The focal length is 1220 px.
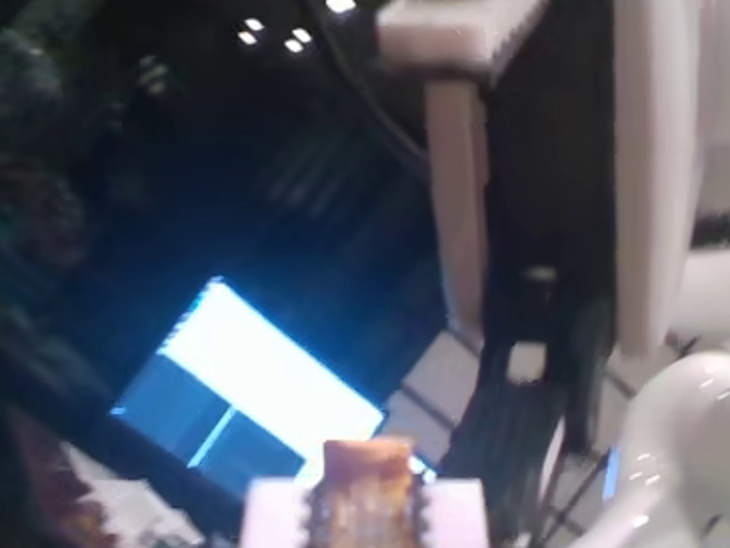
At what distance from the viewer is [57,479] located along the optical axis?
5.745ft

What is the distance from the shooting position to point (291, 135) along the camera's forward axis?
321.2 centimetres

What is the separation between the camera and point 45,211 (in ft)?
9.906

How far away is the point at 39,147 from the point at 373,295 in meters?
0.903

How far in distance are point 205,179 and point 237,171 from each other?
8.6 cm

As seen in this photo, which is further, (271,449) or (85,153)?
(85,153)

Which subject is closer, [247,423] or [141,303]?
[247,423]

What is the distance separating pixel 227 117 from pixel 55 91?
0.435 meters

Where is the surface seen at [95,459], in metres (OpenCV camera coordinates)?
(-0.452, 0.309, 2.078)

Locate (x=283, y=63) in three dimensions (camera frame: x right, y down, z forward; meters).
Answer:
(-0.217, -0.559, 3.215)

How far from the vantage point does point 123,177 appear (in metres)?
3.102

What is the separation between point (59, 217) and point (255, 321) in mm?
1120

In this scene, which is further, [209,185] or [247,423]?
[209,185]

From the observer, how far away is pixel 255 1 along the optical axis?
3178 mm

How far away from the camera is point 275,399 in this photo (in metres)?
2.092

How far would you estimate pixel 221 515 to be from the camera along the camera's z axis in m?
2.043

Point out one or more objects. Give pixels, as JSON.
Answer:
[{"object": "clear plug", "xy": [365, 533]}]

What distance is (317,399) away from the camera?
212.0 cm
